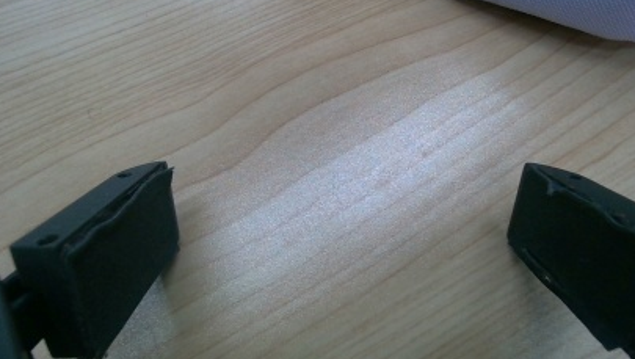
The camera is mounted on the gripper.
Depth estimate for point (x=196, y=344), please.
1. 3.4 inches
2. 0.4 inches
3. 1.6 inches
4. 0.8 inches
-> 1. 3.4 inches
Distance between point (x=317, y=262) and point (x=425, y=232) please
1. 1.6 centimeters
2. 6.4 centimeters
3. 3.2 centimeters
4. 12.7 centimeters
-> 3. 3.2 centimeters
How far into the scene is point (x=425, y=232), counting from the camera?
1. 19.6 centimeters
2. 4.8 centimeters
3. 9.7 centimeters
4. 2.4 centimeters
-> 3. 9.7 centimeters
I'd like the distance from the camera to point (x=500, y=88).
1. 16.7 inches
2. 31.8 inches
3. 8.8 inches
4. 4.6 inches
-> 4. 4.6 inches
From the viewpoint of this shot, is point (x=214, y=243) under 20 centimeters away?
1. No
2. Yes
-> 2. Yes
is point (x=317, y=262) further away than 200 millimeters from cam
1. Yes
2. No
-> 2. No
